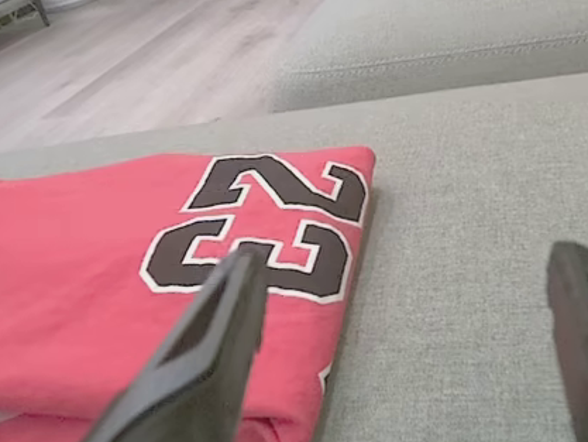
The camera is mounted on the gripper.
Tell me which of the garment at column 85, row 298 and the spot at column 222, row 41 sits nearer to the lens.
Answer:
garment at column 85, row 298
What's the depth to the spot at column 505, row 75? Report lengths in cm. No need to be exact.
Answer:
65
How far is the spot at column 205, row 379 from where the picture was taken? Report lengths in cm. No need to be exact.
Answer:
8
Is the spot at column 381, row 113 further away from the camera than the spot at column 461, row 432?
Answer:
Yes.
